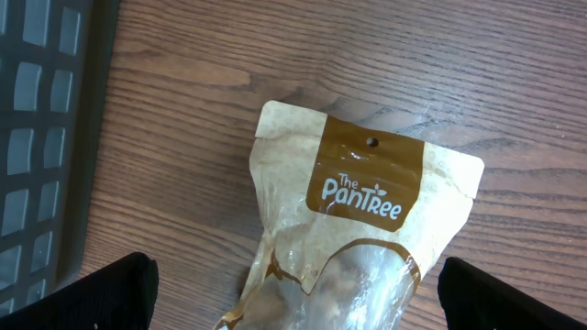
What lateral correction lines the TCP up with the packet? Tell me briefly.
Probably 1.8 in to the right.
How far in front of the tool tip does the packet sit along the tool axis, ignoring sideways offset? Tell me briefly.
Roughly 3.4 in.
